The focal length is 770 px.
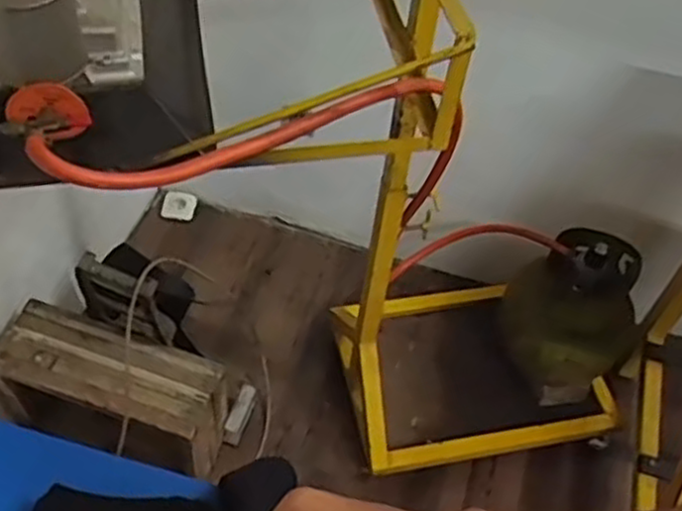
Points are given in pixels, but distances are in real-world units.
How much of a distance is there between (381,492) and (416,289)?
20.20 inches

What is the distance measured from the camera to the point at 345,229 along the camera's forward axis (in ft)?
6.436

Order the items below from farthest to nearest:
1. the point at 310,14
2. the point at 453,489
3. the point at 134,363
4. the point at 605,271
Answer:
1. the point at 453,489
2. the point at 605,271
3. the point at 134,363
4. the point at 310,14

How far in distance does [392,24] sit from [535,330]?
2.394 feet

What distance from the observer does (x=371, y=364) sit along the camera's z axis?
4.956 feet

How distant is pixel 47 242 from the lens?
61.16 inches

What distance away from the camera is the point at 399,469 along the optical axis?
1530mm

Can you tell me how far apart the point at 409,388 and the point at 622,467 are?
0.498 m

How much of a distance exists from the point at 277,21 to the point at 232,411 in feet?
2.624

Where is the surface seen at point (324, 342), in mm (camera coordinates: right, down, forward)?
(-36, 191, 1687)

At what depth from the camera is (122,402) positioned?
1.303 m

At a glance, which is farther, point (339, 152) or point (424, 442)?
point (424, 442)

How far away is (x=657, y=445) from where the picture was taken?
1652 mm

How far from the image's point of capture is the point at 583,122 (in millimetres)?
1546

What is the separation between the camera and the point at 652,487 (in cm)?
146.8

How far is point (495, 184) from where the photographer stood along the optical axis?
1.679m

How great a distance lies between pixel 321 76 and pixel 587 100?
1.693ft

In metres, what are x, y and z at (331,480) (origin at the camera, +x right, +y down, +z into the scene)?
(-0.020, 0.474, 1.602)

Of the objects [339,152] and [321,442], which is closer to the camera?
[339,152]

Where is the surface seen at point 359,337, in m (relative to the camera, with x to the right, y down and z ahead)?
(0.036, 0.161, 1.513)

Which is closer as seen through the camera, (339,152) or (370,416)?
(339,152)

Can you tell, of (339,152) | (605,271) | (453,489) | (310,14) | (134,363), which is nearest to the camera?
(339,152)

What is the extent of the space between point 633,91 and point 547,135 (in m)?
0.172
